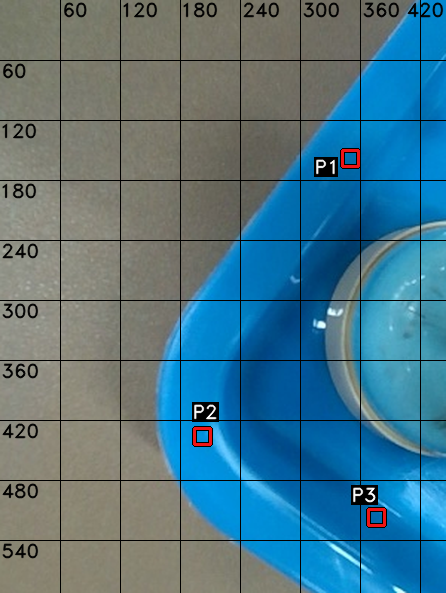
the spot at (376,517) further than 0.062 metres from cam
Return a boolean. true
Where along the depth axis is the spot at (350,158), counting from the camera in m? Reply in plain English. 0.130 metres or so.
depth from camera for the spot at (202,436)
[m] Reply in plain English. 0.123 metres or so.
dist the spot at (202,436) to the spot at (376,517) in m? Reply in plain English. Close to 0.059 metres.
